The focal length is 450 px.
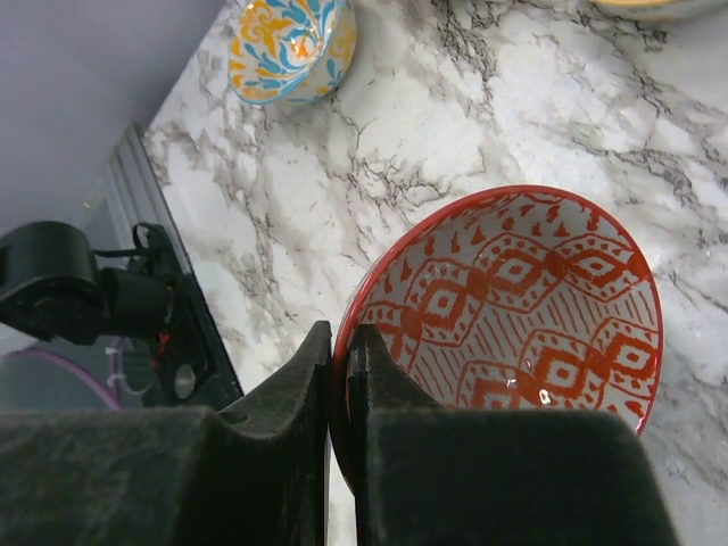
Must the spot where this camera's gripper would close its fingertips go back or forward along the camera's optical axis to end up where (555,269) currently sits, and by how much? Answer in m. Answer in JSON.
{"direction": "forward", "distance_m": 0.021}

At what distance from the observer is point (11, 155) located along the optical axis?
54.0 centimetres

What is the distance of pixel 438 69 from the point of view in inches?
11.94

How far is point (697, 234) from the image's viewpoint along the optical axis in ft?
0.655

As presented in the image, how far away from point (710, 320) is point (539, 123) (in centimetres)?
13.3

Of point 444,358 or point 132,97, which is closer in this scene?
point 444,358

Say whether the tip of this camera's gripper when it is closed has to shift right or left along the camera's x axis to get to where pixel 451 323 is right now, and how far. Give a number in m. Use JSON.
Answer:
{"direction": "right", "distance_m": 0.039}

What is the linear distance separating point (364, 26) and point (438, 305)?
285 mm

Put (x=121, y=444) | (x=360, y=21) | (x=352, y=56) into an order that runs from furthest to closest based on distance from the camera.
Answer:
(x=360, y=21)
(x=352, y=56)
(x=121, y=444)

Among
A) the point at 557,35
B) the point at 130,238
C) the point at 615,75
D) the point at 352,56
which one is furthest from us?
the point at 130,238

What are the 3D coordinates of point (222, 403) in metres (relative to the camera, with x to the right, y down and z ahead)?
(-0.121, 0.107, 0.374)

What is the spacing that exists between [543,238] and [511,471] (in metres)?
0.145

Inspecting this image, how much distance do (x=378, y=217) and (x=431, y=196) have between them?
4.2 centimetres

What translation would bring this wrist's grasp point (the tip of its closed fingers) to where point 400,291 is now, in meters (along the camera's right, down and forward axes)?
(0.019, -0.013, 0.004)

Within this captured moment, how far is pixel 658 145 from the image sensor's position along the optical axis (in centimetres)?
21.6

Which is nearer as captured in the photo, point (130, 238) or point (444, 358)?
point (444, 358)

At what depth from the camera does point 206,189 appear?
0.451 metres

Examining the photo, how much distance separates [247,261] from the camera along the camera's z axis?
0.389 m

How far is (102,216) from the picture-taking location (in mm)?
585

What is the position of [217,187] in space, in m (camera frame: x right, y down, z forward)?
(-0.146, -0.086, 0.439)

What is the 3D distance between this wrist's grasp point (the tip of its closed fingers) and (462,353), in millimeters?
51

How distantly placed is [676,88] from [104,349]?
57.1 centimetres

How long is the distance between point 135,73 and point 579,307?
0.578 m

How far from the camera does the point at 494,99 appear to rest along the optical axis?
0.274m

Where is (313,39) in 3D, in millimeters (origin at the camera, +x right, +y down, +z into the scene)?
(-44, -198, 374)

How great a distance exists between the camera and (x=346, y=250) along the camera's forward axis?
323mm

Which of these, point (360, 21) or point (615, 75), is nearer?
point (615, 75)
